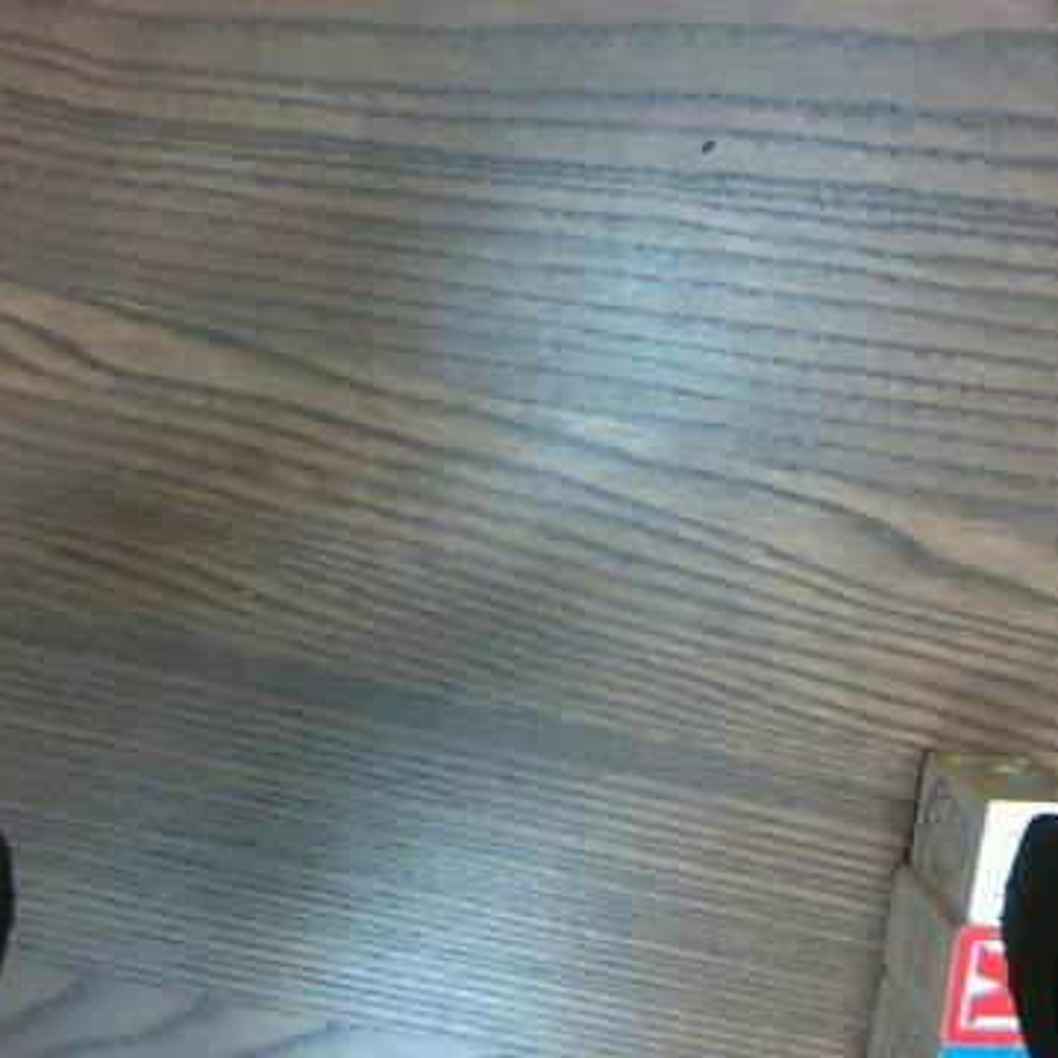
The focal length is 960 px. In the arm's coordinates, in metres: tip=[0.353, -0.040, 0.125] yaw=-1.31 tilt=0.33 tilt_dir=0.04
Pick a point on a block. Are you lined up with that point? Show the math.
Block: pixel (983, 792)
Spot straight below the gripper: (448, 599)
Offset right in the picture ≈ 0.121 m
Offset up in the picture ≈ -0.042 m
Picture right, in the arm's axes = (cos(yaw), sin(yaw)) = (cos(-1.31), sin(-1.31)) = (0.258, -0.966)
Picture up, in the arm's axes = (-sin(yaw), cos(yaw)) = (0.966, 0.258)
Move = offset right × picture right + offset up × picture up = 0.121 × (0.258, -0.966) + (-0.042) × (0.966, 0.258) = (-0.009, -0.128) m
Target = tip + move = (0.353, -0.040) + (-0.009, -0.128) = (0.344, -0.168) m
Distance to move = √((-0.009)² + (-0.128)²) = 0.128 m
Lined up (within 0.02 m)? 0.128 ≥ 0.02, so no
